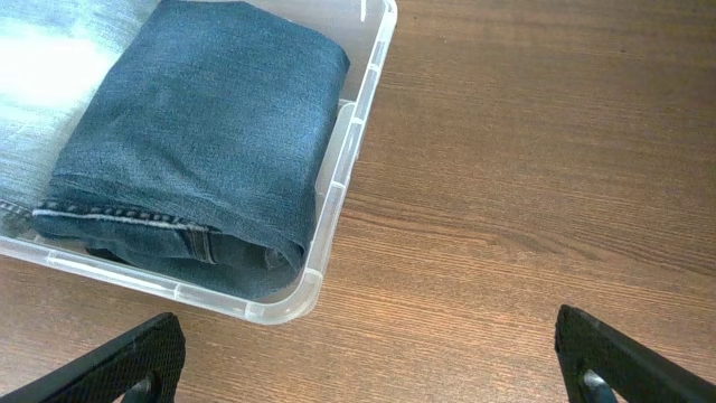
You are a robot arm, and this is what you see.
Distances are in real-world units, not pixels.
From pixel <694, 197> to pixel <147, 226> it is 51.1 cm.
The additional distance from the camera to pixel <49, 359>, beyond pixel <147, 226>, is 6.4 cm.
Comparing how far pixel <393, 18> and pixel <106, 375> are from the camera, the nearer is pixel <106, 375>.
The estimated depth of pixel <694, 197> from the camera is 37.4 cm.
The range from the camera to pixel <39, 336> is 31.8 cm.
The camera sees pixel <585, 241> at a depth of 35.3 cm.
